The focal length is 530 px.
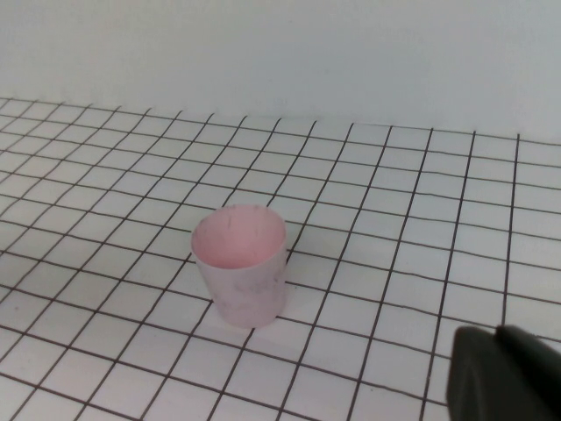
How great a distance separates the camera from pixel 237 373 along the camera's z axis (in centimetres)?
42.4

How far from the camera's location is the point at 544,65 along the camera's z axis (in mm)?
560

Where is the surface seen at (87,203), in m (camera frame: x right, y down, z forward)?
(-0.211, -0.015, 0.600)

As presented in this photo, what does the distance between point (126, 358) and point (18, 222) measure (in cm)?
24.0

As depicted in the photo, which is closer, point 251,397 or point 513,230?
point 251,397

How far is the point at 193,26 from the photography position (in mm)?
639

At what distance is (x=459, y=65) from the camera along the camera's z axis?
58.5cm

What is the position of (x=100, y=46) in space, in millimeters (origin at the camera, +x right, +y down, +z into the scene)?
(-227, -222, 697)

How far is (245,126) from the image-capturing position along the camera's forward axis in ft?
2.27

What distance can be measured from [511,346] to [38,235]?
55.2 centimetres

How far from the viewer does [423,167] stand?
601 mm

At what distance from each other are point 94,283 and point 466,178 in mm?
404

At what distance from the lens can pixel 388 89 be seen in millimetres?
629

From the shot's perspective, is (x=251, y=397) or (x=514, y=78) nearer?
(x=251, y=397)

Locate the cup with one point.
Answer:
(241, 263)

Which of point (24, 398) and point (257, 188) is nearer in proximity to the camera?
point (24, 398)

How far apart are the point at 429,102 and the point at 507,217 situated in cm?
17.2

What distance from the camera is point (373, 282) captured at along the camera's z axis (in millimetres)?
485
